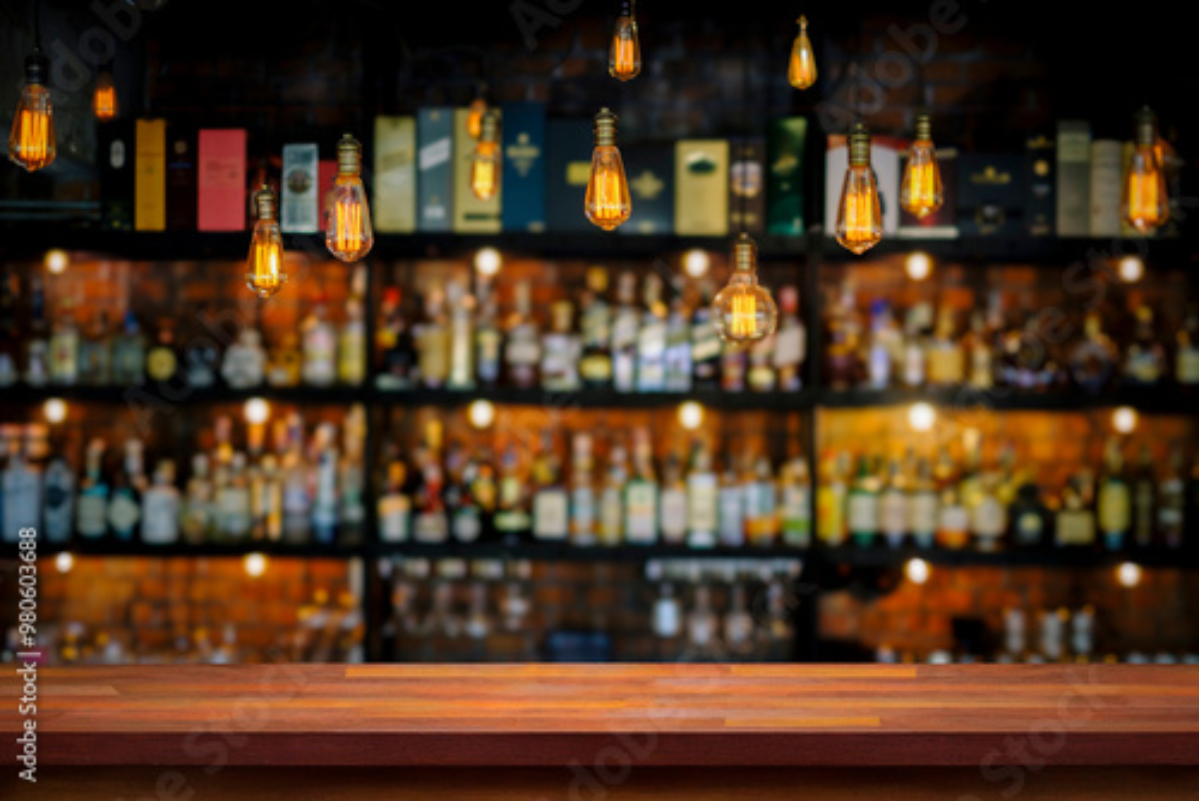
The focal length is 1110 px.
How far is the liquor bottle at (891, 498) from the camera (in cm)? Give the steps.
Edge pixels: (893, 460), (892, 547)
True size ≈ 24.8 cm
Apparent size = √((893 − 892)² + (547 − 460)²) = 87 px
Distance = focal length × true size / apparent size = 1110 × 24.8 / 87 = 316.4 cm
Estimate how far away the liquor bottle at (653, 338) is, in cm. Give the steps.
Edge pixels: (653, 272), (650, 391)
True size ≈ 33.9 cm
Apparent size = √((653 − 650)² + (391 − 272)²) = 119 px
Distance = focal length × true size / apparent size = 1110 × 33.9 / 119 = 316.2 cm
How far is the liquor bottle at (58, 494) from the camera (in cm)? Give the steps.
Edge pixels: (58, 455), (58, 542)
True size ≈ 24.9 cm
Apparent size = 542 − 455 = 87 px
Distance = focal length × true size / apparent size = 1110 × 24.9 / 87 = 317.7 cm
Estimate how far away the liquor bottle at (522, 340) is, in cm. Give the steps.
Edge pixels: (523, 279), (522, 387)
True size ≈ 31.3 cm
Apparent size = √((523 − 522)² + (387 − 279)²) = 108 px
Distance = focal length × true size / apparent size = 1110 × 31.3 / 108 = 321.7 cm
